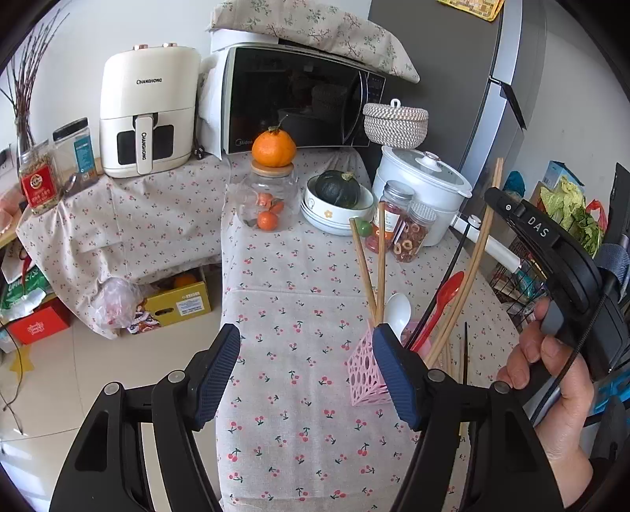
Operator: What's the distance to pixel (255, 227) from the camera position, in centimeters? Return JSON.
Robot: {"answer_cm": 48.2}
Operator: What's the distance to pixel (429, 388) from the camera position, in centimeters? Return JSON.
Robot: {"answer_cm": 6.8}
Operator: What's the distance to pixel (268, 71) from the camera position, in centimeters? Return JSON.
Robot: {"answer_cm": 37.1}
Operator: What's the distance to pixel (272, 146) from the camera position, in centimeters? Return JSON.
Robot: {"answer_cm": 38.7}
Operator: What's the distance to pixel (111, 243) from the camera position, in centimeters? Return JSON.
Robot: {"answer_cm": 40.1}
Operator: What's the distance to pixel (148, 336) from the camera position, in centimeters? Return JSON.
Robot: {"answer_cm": 57.0}
